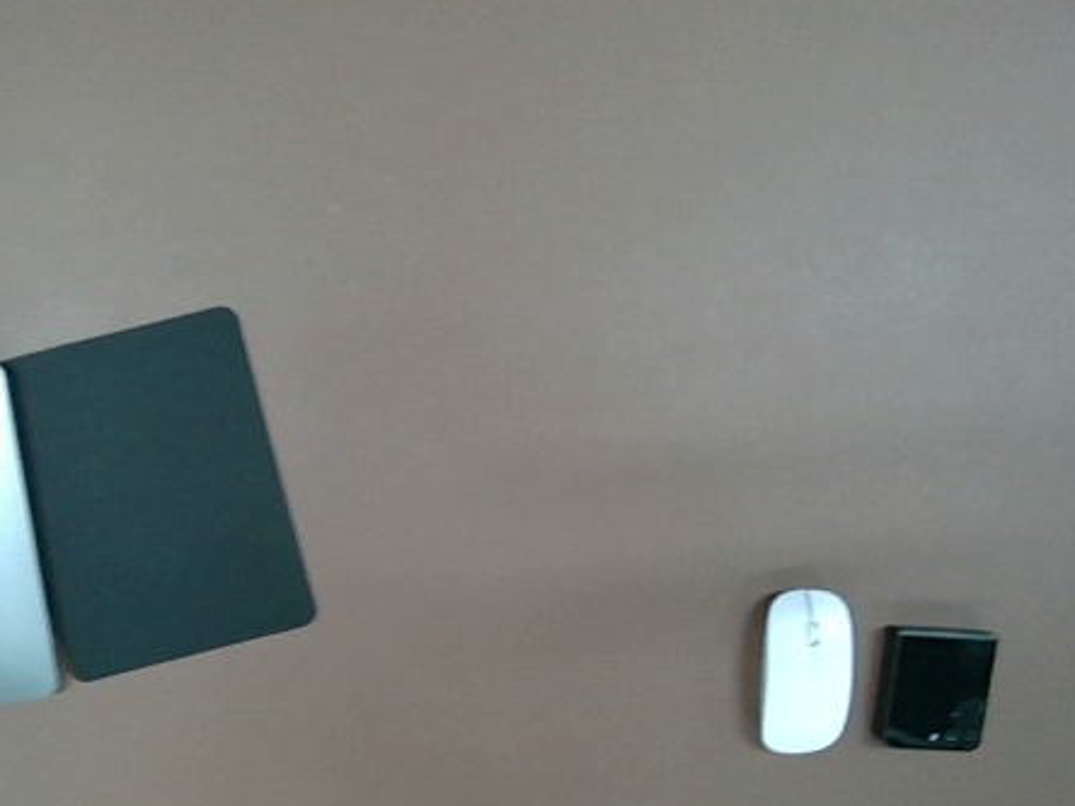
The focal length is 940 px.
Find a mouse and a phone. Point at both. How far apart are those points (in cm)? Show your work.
Mouse: at (809, 666), depth ≈ 61.3 cm
Phone: at (938, 691), depth ≈ 63.0 cm
Gap across the image ≈ 9.6 cm
Depth gap = 63.0 - 61.3 = 1.7 cm
Distance = √(gap across the image² + depth gap²) = √(9.6² + 1.7²) = 9.7 cm
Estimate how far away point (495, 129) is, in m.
0.579
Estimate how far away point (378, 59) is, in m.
0.569
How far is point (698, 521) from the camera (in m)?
0.620
